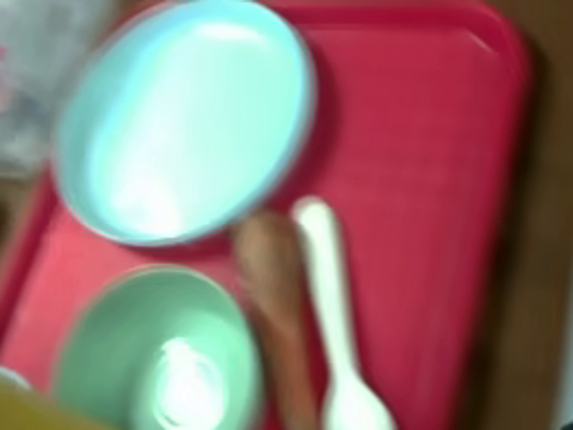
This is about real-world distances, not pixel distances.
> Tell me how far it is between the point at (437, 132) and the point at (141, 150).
Approximately 19.7cm.
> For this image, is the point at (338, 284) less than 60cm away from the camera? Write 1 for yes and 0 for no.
1
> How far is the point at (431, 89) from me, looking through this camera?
About 41.6cm.
